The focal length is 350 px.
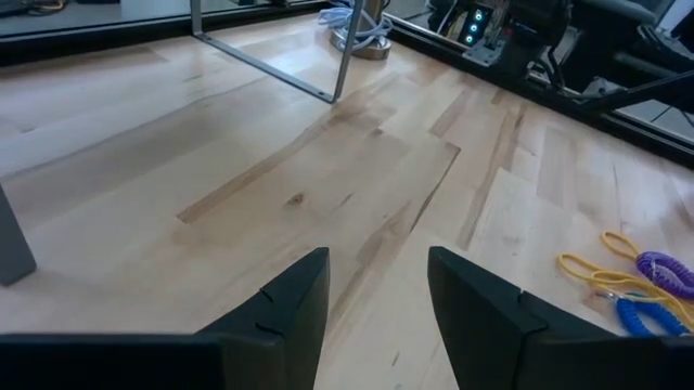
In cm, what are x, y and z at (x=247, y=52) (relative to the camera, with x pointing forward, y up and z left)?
(44.4, 18.6, 13.0)

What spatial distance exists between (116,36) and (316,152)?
0.257 meters

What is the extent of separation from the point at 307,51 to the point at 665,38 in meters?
0.877

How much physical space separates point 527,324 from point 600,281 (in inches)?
10.84

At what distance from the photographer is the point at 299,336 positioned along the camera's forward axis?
0.066m

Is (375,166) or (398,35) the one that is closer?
(375,166)

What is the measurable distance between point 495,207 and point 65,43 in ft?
1.417

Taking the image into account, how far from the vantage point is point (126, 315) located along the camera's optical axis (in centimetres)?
17.1

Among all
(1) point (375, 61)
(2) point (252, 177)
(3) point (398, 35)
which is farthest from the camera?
(3) point (398, 35)

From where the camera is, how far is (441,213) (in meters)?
0.295

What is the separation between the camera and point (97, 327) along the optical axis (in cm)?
16.4

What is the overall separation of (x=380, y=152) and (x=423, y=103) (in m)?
0.158

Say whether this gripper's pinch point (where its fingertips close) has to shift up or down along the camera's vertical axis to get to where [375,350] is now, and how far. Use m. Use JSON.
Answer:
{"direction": "down", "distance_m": 0.063}

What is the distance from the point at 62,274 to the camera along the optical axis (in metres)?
0.178

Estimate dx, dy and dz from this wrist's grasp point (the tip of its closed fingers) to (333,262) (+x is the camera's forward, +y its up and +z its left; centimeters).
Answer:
(11.8, -2.2, 2.1)

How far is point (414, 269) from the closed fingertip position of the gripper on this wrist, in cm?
13.9

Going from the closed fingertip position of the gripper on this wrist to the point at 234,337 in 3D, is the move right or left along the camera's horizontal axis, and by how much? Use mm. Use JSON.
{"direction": "left", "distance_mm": 22}

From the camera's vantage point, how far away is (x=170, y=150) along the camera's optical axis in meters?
0.271

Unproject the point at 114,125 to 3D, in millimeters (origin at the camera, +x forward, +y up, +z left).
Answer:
(277, 59, 187)

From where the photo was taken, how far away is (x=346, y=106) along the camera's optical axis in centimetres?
40.2

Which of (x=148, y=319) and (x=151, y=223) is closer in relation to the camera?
(x=148, y=319)

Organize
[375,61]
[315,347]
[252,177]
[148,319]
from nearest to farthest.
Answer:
[315,347]
[148,319]
[252,177]
[375,61]

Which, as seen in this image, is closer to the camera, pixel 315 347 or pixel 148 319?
pixel 315 347

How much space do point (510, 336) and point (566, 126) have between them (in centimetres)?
58.5

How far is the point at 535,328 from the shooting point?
2.37 inches

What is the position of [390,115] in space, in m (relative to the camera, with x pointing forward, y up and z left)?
(0.413, 0.098, -0.048)

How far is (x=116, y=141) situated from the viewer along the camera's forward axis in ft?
0.864
